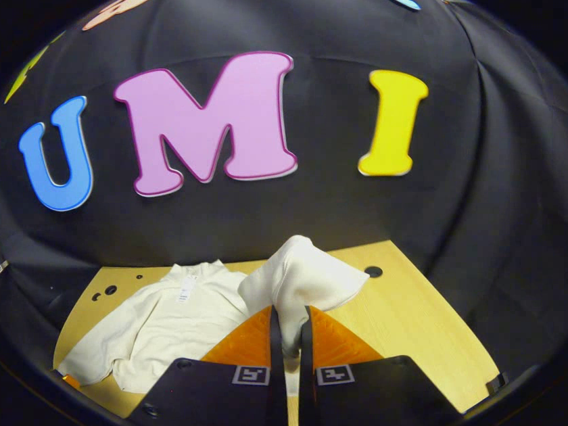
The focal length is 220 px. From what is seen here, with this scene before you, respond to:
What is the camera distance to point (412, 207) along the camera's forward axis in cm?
58.3

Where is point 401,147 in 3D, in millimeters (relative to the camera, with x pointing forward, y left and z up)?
(459, -294, 185)

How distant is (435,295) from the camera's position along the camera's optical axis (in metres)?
0.421

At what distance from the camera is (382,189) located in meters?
0.527

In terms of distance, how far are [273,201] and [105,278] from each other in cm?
70.1

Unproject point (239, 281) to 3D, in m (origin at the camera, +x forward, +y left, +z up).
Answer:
(0.564, 0.123, -0.217)

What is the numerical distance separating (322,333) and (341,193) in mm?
455

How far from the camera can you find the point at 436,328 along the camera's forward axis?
0.330 m

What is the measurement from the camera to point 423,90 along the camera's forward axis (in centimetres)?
37.2

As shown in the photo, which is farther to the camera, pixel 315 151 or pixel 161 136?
pixel 315 151

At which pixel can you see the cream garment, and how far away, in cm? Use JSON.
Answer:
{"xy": [168, 320], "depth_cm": 42.2}

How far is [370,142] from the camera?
44.5 cm

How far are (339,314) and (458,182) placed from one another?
1.887 ft

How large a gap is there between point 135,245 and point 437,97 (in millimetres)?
979

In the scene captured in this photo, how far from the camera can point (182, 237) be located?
21.14 inches

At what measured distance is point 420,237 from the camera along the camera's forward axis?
2.106ft

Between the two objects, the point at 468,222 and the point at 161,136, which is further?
the point at 468,222

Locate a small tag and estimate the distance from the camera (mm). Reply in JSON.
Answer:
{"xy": [183, 295], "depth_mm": 511}

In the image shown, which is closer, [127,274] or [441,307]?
[441,307]
